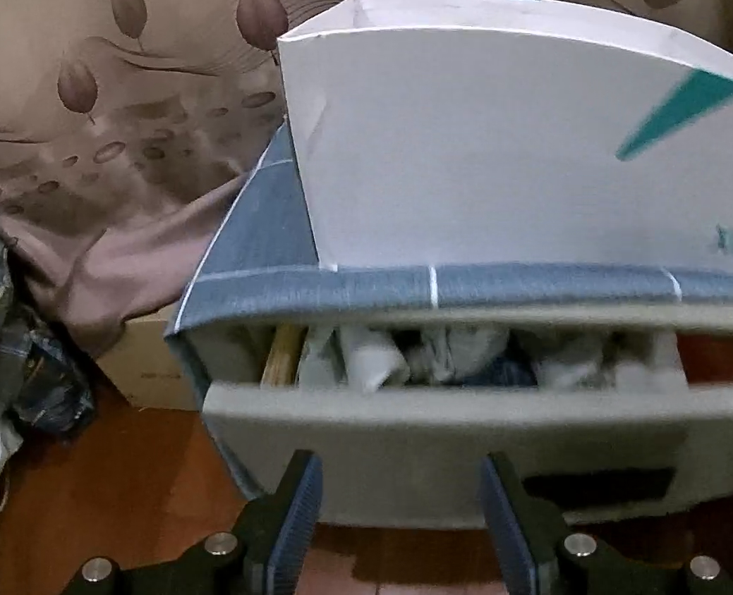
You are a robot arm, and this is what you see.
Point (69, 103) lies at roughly 18.6 inches from the camera.
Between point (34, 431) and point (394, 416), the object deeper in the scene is point (34, 431).
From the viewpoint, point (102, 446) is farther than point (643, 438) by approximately 20.5 inches.
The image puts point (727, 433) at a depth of 6.4 inches.
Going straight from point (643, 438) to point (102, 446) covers 33.8 inches.
